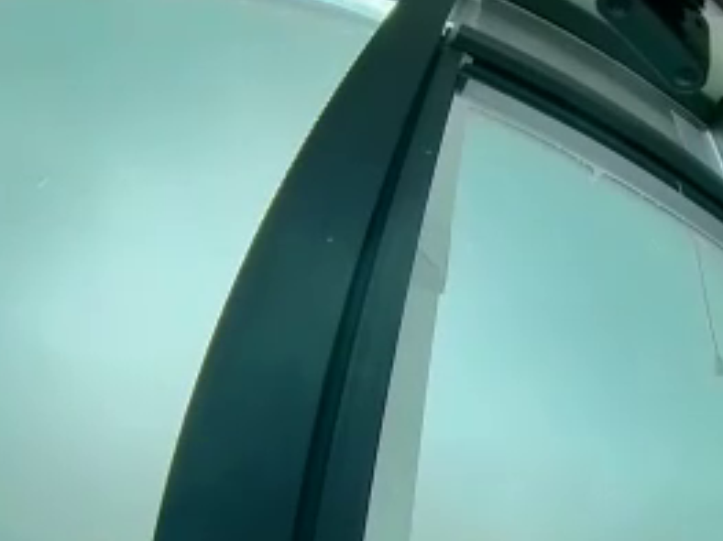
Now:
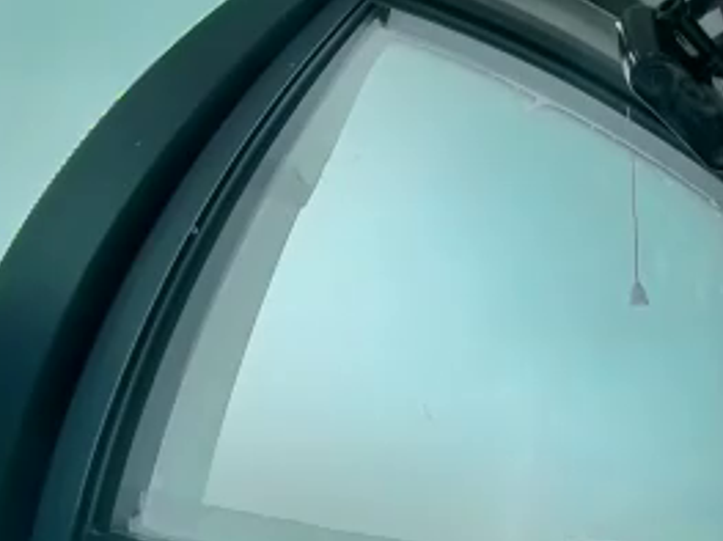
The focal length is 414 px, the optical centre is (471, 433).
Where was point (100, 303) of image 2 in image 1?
[328, 414]
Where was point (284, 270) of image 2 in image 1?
[438, 357]
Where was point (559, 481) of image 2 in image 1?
[668, 527]
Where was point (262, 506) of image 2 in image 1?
out of view
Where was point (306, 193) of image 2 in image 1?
[441, 278]
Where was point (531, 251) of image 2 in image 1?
[622, 326]
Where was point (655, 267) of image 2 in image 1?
[707, 328]
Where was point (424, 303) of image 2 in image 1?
[556, 383]
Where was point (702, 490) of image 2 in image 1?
out of view
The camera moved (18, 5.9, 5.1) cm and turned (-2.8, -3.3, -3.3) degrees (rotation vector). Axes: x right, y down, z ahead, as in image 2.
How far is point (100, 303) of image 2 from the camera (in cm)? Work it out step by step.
In image 1: (328, 414)
Lens distortion: too large to triangulate
Depth by eye ≈ 22.7 cm
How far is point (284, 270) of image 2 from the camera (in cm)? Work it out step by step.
In image 1: (438, 357)
Lens distortion: too large to triangulate
Depth by eye ≈ 37.5 cm
